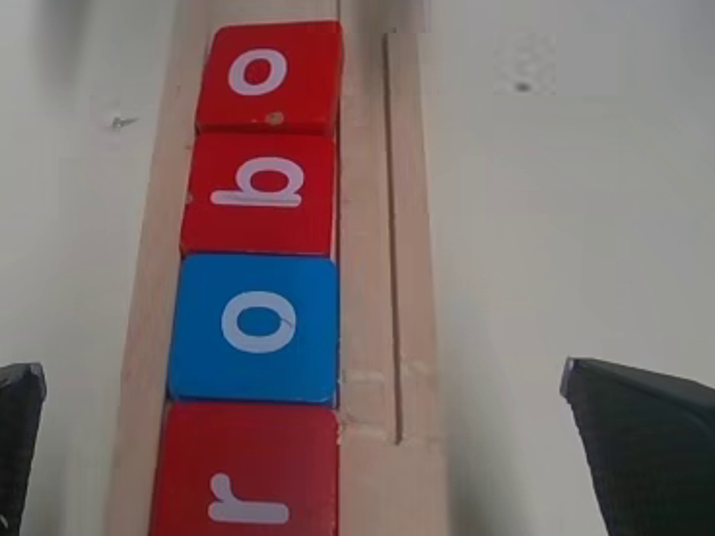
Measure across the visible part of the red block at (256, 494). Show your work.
Real size ~ 2.8 cm
Edges: (156, 489), (336, 499)
Apparent size = sqrt((336 - 156)**2 + (499 - 489)**2) = 180 px
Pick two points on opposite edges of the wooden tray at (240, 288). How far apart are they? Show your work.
Real size ~ 5.4 cm
Edges: (135, 282), (432, 300)
Apparent size = sqrt((432 - 135)**2 + (300 - 282)**2) = 298 px
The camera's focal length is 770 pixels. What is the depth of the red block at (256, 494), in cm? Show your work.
Distance from the camera = focal length * real size / apparent size = 770 * 2.8 / 180 = 12.0 cm
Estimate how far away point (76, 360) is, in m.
0.141
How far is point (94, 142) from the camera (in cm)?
16.5
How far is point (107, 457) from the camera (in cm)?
13.1
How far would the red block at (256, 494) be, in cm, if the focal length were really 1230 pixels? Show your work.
Distance from the camera = focal length * real size / apparent size = 1230 * 2.8 / 180 = 19.1 cm
